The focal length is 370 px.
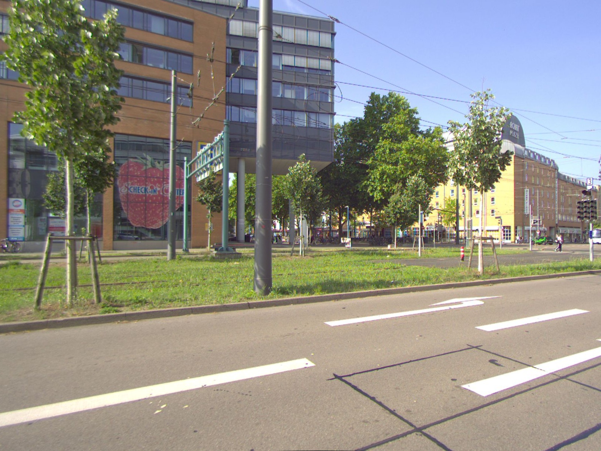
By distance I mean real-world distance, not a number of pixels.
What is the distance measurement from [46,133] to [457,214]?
80.4 metres

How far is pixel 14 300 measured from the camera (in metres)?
7.57

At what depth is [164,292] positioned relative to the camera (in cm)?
863

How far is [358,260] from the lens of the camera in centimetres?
1864

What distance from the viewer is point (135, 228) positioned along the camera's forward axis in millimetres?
36001

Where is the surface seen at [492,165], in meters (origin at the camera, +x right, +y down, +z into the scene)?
(5.87, -1.77, 10.96)

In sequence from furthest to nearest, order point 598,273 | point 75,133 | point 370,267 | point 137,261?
point 137,261 > point 370,267 > point 598,273 > point 75,133

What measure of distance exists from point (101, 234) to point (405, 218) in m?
36.7

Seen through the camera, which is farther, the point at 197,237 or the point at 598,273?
the point at 197,237

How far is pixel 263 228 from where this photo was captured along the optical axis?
7944 millimetres

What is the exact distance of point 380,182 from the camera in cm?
4697

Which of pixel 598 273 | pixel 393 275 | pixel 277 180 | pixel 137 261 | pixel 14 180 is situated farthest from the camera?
pixel 277 180

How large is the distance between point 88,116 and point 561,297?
1010 centimetres

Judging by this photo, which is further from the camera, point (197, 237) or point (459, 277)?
point (197, 237)

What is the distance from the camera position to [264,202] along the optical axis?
7940mm

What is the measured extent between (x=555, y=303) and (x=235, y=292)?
6748mm

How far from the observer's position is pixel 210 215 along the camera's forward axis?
3869 centimetres

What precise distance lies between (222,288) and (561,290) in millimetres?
8114

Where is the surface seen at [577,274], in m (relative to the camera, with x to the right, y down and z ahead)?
(9.01, 1.54, 11.45)

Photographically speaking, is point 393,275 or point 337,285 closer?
point 337,285

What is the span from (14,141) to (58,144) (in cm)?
3628

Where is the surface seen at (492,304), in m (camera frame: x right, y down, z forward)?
(3.73, 1.48, 6.95)

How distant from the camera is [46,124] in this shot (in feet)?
20.8
